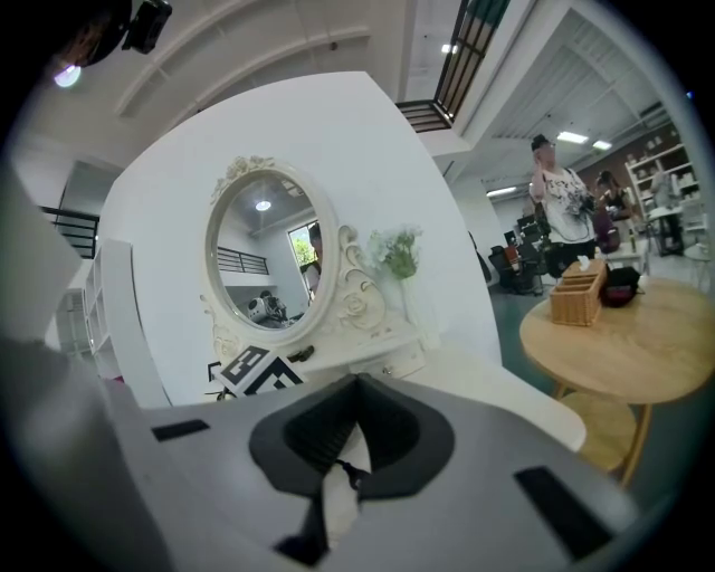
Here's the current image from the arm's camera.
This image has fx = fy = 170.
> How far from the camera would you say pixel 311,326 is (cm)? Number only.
47.8
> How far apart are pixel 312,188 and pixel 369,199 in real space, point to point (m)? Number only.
0.180
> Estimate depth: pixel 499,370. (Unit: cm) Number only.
24.1
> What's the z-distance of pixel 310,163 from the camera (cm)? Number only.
47.9
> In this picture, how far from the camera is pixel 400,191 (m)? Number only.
0.484
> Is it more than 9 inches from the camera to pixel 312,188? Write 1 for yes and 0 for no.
1
